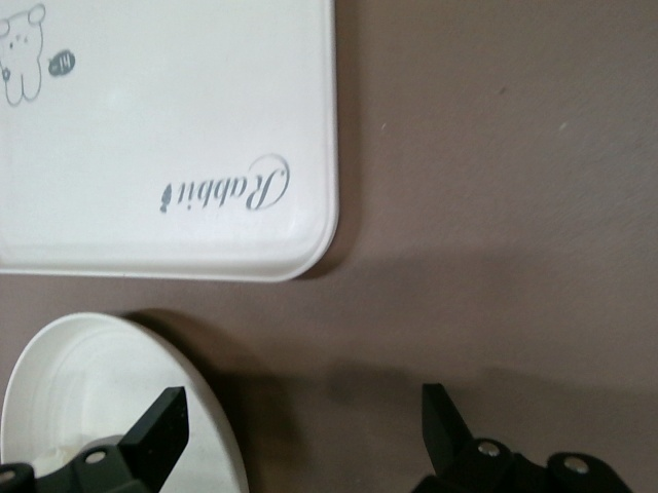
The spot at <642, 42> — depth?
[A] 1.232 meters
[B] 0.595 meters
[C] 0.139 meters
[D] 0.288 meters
[C]
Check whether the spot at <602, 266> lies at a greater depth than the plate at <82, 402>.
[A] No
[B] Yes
[A]
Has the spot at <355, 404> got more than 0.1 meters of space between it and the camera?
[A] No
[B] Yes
[B]
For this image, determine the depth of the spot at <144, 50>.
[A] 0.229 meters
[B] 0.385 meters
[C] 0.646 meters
[A]
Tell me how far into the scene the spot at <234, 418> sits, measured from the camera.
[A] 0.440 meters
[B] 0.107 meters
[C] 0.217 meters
[C]
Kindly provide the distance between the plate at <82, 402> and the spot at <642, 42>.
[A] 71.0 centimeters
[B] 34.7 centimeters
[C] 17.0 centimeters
[B]
